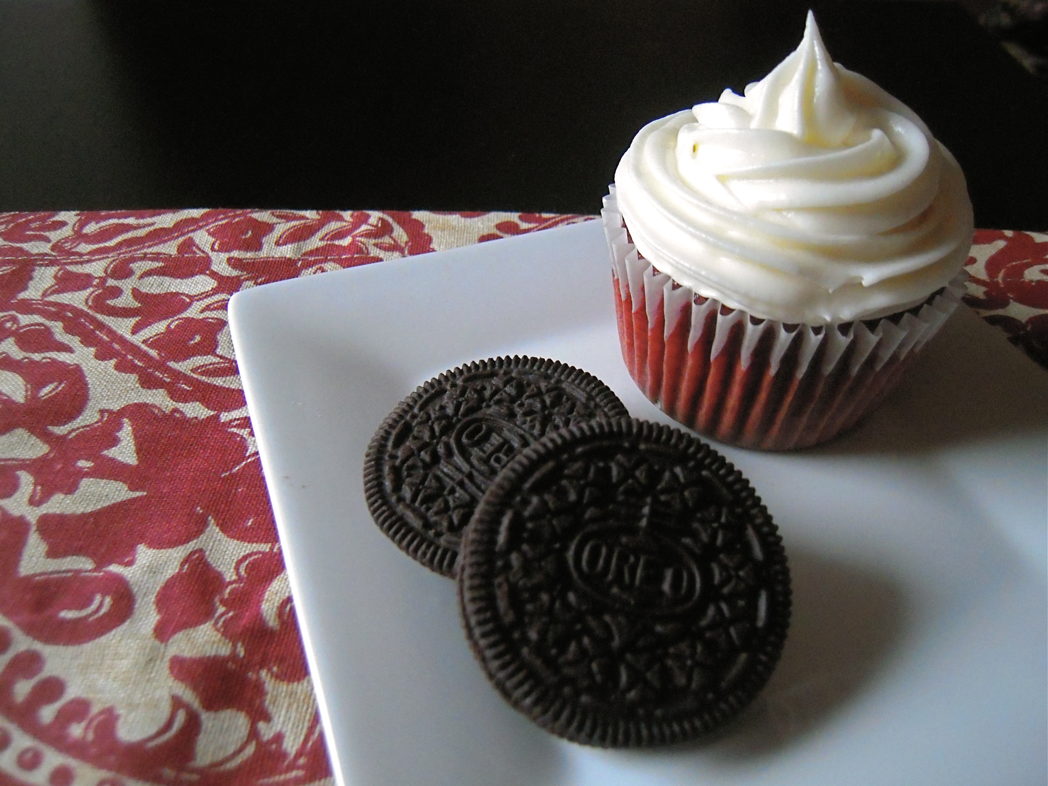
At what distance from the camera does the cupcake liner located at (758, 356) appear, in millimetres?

193 mm

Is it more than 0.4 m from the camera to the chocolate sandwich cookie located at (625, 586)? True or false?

false

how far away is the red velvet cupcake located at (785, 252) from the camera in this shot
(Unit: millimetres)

180 mm

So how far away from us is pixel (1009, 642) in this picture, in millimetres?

183 mm

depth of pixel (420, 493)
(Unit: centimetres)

18.6 cm

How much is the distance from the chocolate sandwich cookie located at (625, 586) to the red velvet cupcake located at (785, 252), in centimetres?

5.7 cm

